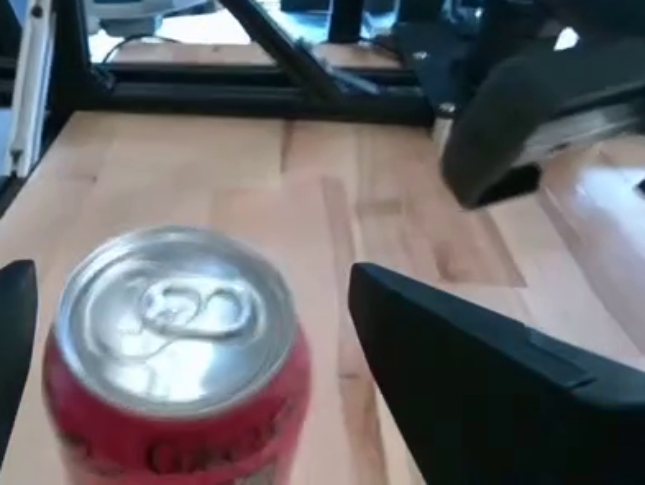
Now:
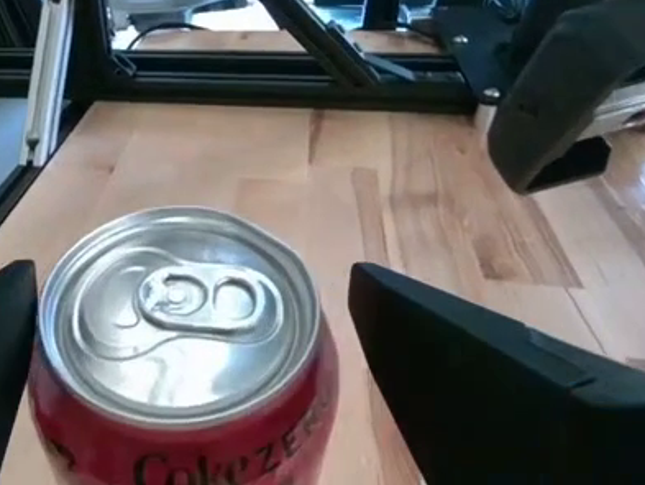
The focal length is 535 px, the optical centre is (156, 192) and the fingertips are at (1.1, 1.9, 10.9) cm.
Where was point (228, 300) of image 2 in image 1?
[217, 308]
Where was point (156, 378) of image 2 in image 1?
[158, 376]
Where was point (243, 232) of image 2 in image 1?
[230, 248]
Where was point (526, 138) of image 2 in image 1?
[470, 164]
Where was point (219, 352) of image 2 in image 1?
[211, 353]
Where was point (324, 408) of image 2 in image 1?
[300, 398]
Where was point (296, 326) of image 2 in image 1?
[276, 329]
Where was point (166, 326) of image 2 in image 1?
[165, 331]
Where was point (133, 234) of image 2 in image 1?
[133, 250]
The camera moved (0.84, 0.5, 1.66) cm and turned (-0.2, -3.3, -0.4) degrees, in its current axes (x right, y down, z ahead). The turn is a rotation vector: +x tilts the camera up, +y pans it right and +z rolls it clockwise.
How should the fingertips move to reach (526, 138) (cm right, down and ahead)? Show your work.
In image 1: (470, 164)
Lens distortion: small
Without the rotation = (470, 164) rotated by (0.2, 3.3, 0.4) degrees = (513, 163)
Parallax in y = 163 − 138 = 25 px
Pixels from centre = 163 − 192 = -29 px
Depth = (focal length × move down − pixels from centre × move ahead) / parallax = (535 × 0.5 − (-29) × 1.66) / 25 = (267.5 − (-48.14)) / 25 = 315.64 / 25 = 12.6 cm
Right of the camera = (x − centre x) × depth / focal length = (526 − 156) × 12.6 / 535 = 8.7 cm
Down from the camera = (y − centre y) × depth / focal length = (138 − 192) × 12.6 / 535 = -1.3 cm
From the fingertips = (right, down, depth) − fingertips = (8.7, -1.3, 12.6) − (1.1, 1.9, 10.9) = (7.6, -3.2, 1.7) cm
Between the fingers? no
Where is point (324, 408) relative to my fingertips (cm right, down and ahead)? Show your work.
In image 1: (300, 398)
Lens distortion: small
Without the rotation = (300, 398) rotated by (0.2, 3.3, 0.4) degrees = (332, 401)
Parallax in x = 332 − 324 = 8 px, too small to triangulate
Depth by eye ≈ 9.5 cm
Right of the camera = (x − centre x) × depth / focal length = (324 − 156) × 9.5 / 535 = 3.0 cm
Down from the camera = (y − centre y) × depth / focal length = (408 − 192) × 9.5 / 535 = 3.8 cm
From the fingertips = (right, down, depth) − fingertips = (3.0, 3.8, 9.5) − (1.1, 1.9, 10.9) = (1.9, 1.9, -1.4) cm
Between the fingers? maybe
